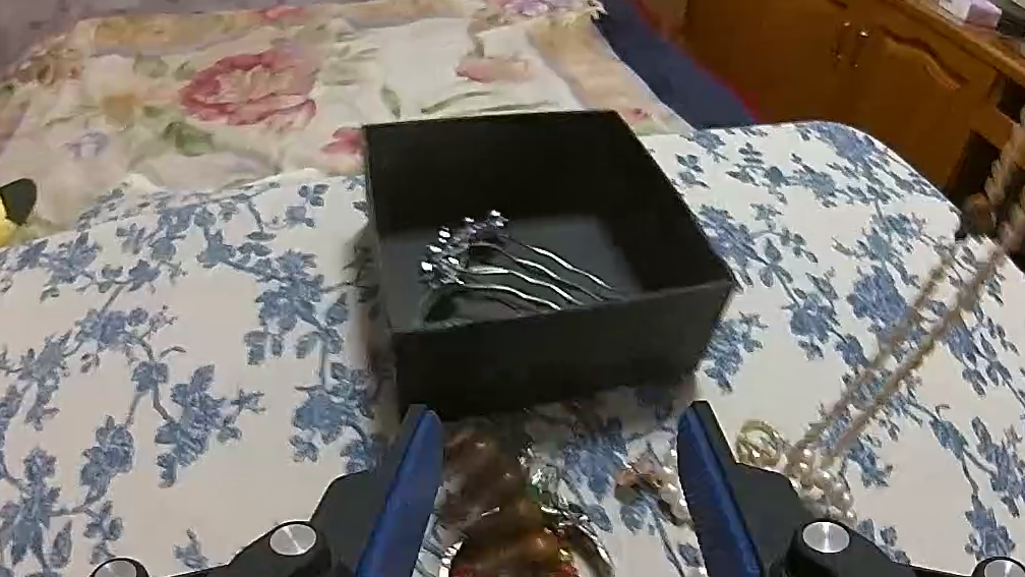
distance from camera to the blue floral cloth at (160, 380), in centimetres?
21.8 cm.

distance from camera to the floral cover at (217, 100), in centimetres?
90.7 cm.

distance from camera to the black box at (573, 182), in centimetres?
32.3 cm.

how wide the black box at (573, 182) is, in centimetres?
14.4 cm.

